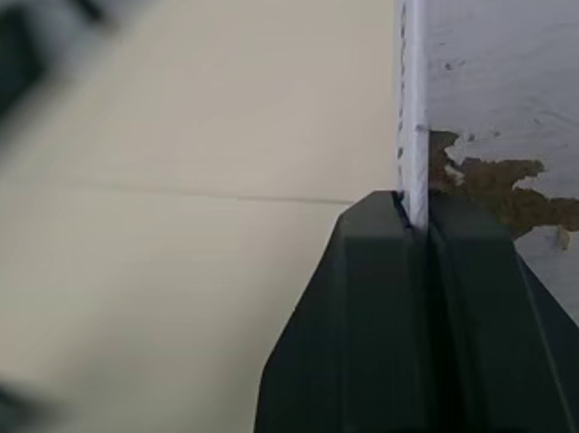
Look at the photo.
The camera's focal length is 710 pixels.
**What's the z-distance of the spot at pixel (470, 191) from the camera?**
0.102m

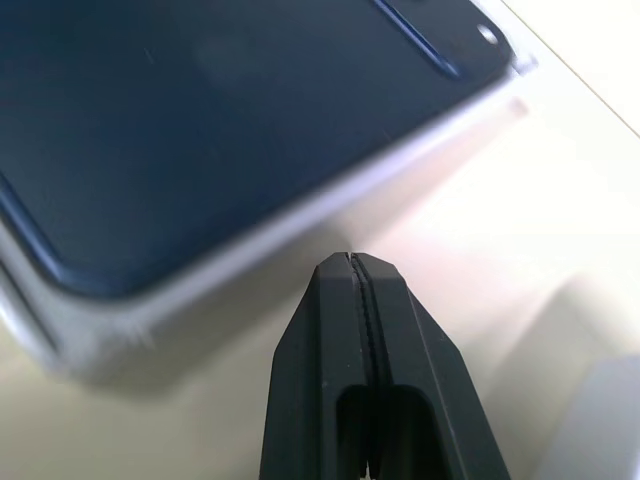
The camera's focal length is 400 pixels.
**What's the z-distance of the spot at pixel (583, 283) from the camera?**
0.135m

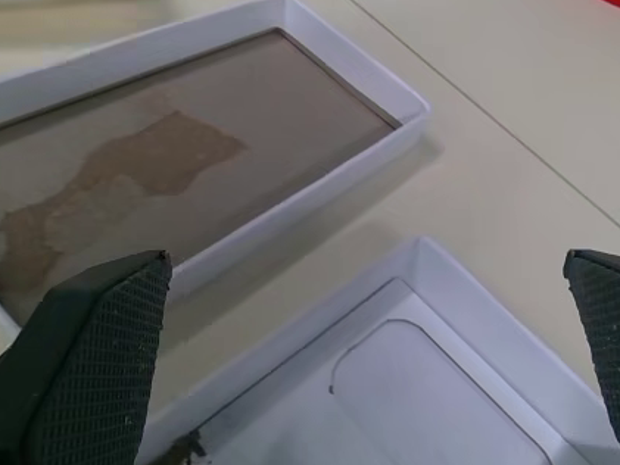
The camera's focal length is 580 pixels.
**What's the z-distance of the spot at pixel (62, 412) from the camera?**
0.062m

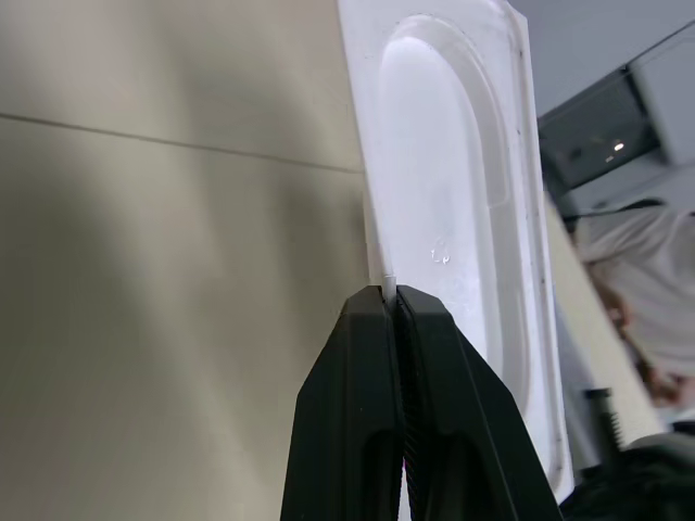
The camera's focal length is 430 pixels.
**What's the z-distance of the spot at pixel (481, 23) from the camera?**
0.156m

